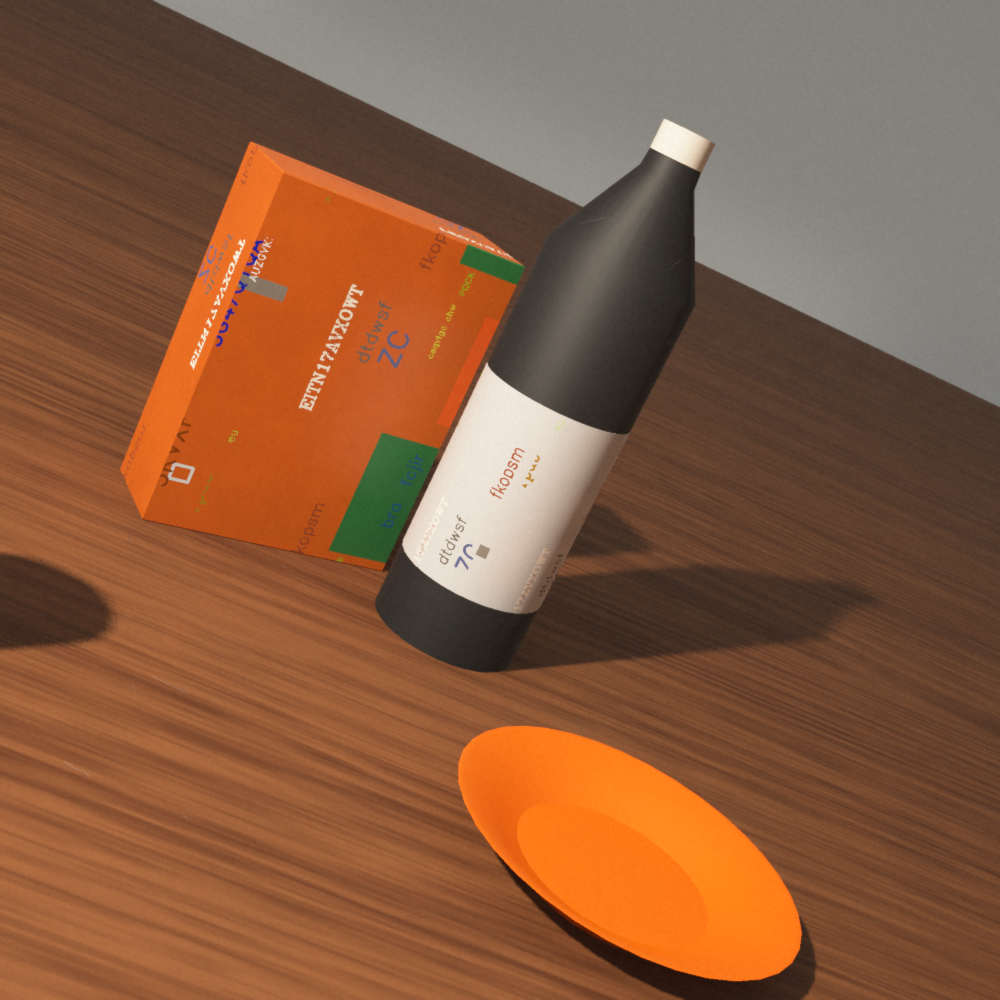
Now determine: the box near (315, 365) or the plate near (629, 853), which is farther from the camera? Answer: the box
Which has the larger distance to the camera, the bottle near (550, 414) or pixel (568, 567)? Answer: pixel (568, 567)
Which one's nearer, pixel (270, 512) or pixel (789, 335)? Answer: pixel (270, 512)
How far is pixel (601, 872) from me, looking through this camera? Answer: 600 mm
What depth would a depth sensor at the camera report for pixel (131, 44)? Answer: 2956 mm
